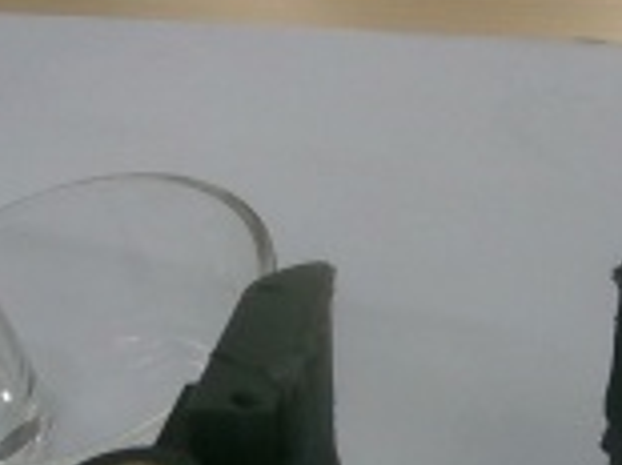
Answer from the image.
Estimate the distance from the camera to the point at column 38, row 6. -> 54.0 cm
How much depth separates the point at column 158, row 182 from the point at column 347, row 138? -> 16.0 cm
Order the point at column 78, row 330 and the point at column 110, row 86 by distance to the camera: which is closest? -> the point at column 78, row 330
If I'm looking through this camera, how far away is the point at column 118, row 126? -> 37.2 cm
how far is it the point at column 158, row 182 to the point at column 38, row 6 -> 40.8 cm
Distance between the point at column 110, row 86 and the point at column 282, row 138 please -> 10.2 cm
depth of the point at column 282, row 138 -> 34.2 cm
